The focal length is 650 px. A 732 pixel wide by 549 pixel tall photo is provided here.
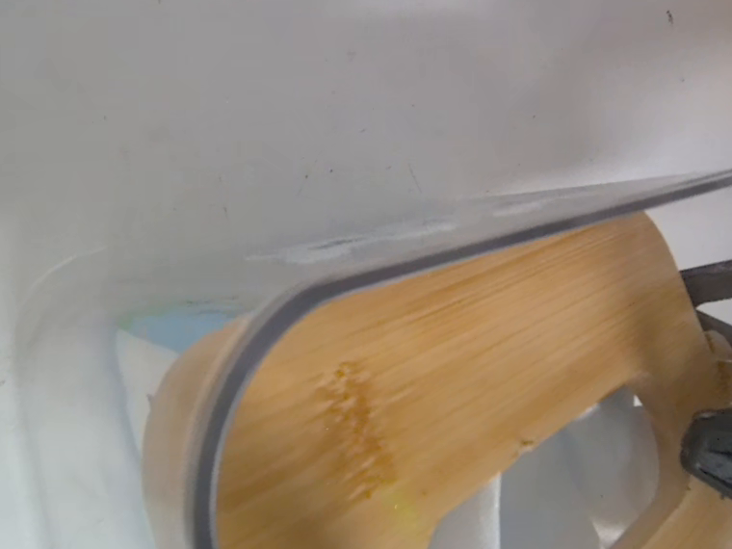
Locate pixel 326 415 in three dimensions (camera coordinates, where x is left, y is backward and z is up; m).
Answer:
(0.007, -0.100, -0.021)

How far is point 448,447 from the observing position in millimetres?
116

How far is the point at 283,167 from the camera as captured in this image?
203mm

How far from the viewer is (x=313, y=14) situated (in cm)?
20.9

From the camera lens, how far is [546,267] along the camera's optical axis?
14.6 cm

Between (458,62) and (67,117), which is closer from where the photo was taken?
(67,117)

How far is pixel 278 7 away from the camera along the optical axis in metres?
0.201

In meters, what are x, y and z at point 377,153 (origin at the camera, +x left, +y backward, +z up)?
(-0.002, -0.227, 0.039)

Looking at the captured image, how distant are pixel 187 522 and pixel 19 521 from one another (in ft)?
0.335

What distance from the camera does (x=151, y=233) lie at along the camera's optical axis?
0.176 meters

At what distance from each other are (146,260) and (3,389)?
1.91 inches

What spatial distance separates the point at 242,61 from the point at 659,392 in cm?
14.2

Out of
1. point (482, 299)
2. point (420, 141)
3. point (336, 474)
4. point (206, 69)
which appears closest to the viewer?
point (336, 474)

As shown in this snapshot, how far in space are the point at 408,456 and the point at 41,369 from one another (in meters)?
0.103

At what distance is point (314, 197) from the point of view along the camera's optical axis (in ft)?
0.693

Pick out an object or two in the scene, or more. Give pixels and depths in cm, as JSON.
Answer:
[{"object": "bamboo lid", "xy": [418, 358], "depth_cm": 11.5}]

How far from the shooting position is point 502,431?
0.417 feet

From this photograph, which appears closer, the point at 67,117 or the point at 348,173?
the point at 67,117
